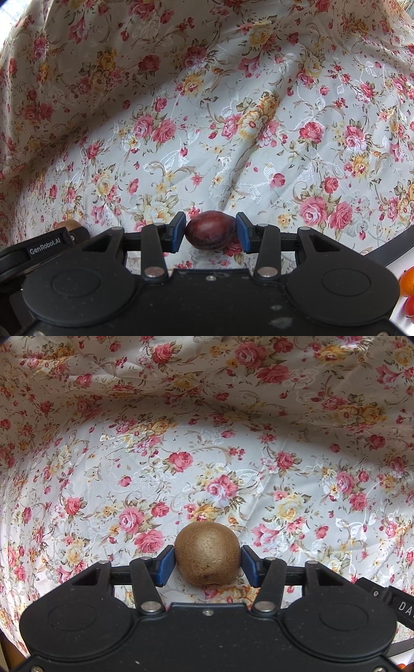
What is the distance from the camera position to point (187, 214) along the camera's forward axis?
18.2 centimetres

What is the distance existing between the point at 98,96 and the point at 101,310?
0.768 feet

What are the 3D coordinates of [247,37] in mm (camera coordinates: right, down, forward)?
(35, -132, 157)

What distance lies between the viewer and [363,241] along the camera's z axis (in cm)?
14.2

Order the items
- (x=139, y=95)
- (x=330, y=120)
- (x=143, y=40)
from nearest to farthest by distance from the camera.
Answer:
(x=143, y=40)
(x=330, y=120)
(x=139, y=95)

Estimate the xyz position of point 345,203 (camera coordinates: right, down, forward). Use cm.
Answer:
(13.0, 3.3, 15.4)

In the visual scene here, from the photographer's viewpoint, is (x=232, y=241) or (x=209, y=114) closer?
(x=232, y=241)

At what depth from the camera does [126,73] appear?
186 mm

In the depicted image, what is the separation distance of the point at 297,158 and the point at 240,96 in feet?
0.28

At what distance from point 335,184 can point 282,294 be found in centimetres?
15.4

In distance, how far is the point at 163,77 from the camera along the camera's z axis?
0.20m

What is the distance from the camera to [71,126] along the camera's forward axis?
22.9 centimetres

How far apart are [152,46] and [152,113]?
0.249 feet

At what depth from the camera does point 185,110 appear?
19.5cm

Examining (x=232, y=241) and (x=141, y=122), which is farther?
(x=141, y=122)

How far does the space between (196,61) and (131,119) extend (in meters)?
0.10

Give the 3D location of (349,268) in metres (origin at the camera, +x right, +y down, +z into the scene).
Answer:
(0.048, 0.035, 0.049)

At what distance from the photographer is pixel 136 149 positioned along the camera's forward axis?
20.7 cm

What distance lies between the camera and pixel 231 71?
182 mm

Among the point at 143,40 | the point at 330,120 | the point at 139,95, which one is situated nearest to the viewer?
the point at 143,40

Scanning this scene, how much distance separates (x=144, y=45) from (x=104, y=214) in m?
0.19

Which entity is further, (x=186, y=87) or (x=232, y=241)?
(x=186, y=87)

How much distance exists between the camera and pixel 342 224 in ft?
0.50
